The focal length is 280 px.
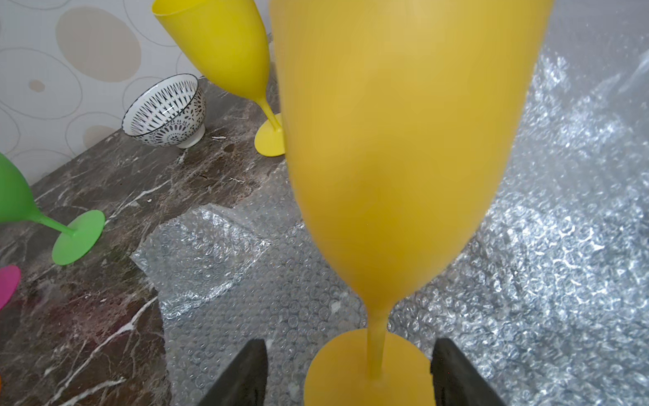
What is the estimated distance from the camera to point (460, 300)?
0.673ft

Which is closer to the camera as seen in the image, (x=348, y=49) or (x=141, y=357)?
(x=348, y=49)

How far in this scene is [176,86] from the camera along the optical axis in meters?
0.429

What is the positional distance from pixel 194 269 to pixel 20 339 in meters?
0.239

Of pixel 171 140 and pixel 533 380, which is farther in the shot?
pixel 171 140

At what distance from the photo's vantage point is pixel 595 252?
0.189 metres

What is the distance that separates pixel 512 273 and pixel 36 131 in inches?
28.25

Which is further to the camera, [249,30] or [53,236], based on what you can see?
[53,236]

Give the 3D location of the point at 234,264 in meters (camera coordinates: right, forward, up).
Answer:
(-0.089, 0.289, -0.057)

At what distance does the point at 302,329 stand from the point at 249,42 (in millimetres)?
241

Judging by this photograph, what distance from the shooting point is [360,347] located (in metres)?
0.170

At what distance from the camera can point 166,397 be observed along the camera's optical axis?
0.248 meters

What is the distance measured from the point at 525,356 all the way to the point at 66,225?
55.4cm

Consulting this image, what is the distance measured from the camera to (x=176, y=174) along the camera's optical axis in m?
0.403

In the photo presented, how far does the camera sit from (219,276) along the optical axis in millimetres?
282

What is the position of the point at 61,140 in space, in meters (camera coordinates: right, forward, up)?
(-0.463, 0.533, 0.105)

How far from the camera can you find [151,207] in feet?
1.258

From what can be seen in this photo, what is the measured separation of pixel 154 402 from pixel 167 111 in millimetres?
358

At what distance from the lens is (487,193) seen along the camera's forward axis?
0.079m

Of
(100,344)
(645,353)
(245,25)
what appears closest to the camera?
(645,353)

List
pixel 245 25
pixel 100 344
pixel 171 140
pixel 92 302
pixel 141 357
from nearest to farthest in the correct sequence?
pixel 245 25
pixel 141 357
pixel 100 344
pixel 92 302
pixel 171 140

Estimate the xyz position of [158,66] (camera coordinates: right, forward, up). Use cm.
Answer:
(-30.3, 53.4, 23.5)

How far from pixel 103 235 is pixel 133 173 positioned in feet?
0.319
